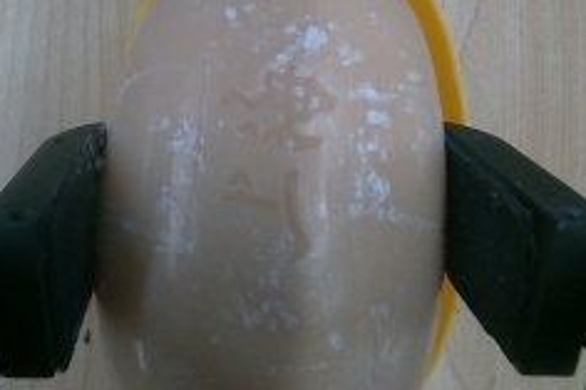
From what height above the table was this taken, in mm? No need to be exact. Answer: 171mm
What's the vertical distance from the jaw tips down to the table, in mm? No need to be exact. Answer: 58mm
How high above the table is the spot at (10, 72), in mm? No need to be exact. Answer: 0mm
